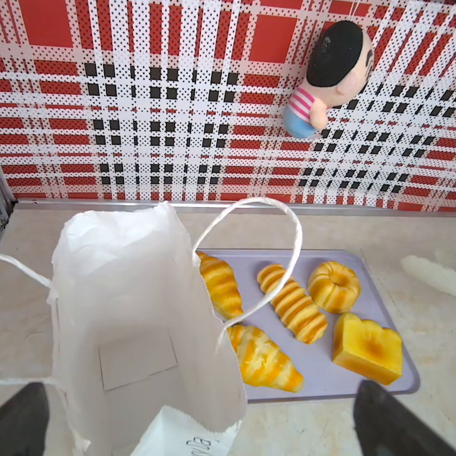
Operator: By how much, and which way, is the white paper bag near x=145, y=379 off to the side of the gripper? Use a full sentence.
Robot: Taken left-right from the claw, the white paper bag is located 3.1 in to the left.
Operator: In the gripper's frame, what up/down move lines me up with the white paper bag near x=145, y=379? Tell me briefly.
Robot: Go 12.7 in down.
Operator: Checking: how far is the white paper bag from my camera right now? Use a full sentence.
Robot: From where the picture was taken, the white paper bag is about 18.4 in away.
